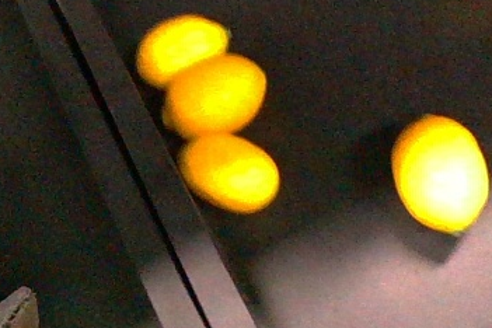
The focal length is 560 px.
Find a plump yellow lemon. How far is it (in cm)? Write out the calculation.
Location: (440, 171)
Edges: (414, 122), (467, 227)
Size in the image = sqrt((467 - 414)**2 + (227 - 122)**2) = 118 px
True size ~ 8.7 cm
Distance from the camera = focal length * true size / size in the image = 560 * 8.7 / 118 = 41.3 cm
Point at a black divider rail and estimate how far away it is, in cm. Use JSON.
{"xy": [180, 267], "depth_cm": 39.3}
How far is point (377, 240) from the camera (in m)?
0.427
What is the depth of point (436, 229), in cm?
40.2
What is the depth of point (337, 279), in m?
0.418
